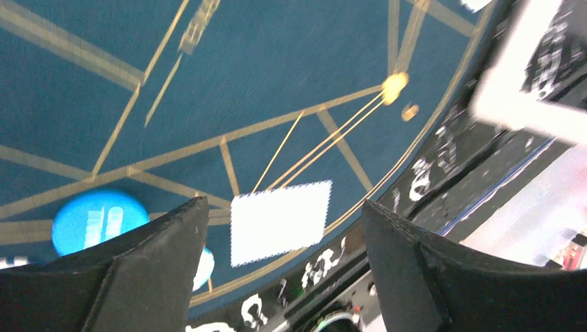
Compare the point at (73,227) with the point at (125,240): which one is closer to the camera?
point at (125,240)

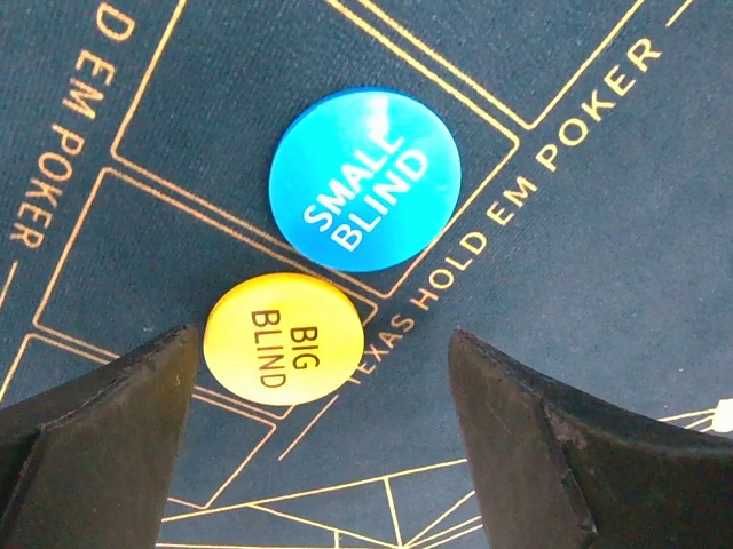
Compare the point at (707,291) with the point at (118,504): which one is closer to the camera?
point at (118,504)

